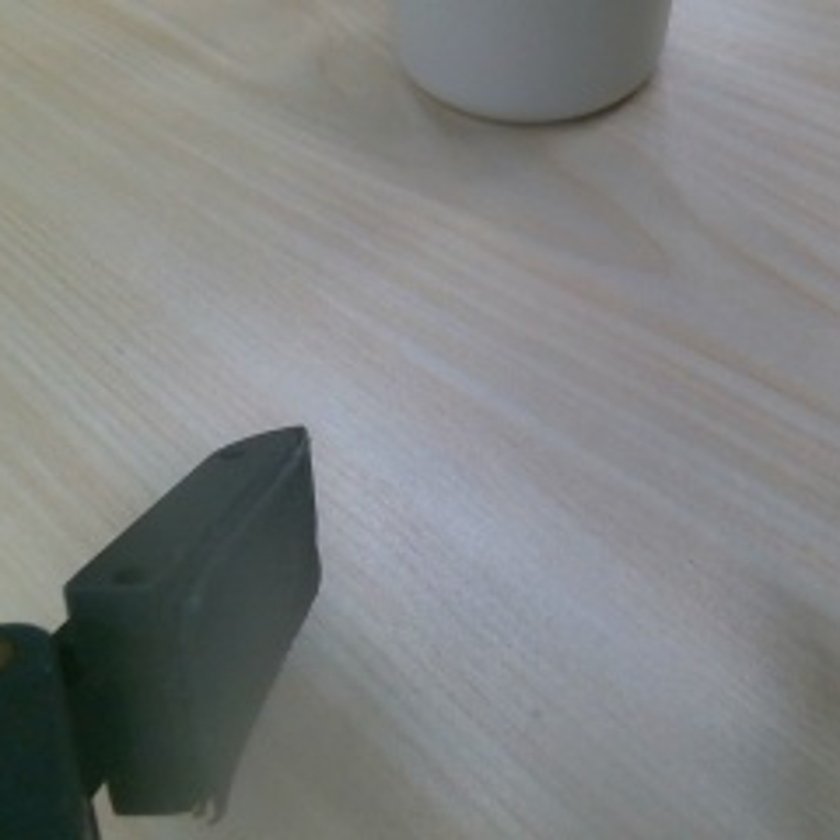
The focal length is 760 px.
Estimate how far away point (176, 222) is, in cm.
16.8
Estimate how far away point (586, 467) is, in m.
0.135
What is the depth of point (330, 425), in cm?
14.0
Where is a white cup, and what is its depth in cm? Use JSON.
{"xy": [516, 61], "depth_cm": 16.8}
